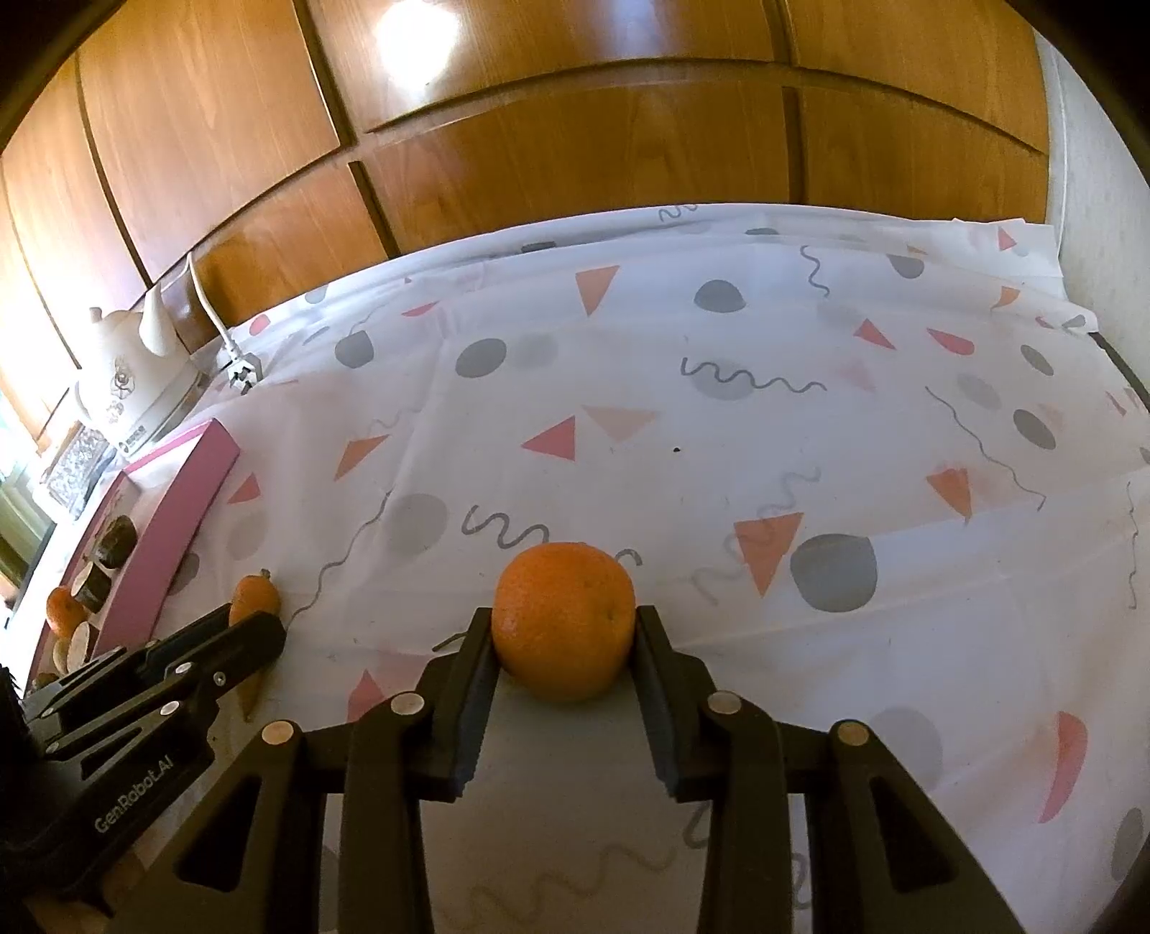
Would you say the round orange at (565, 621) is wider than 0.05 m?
nope
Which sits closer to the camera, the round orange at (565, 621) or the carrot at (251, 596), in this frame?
round orange
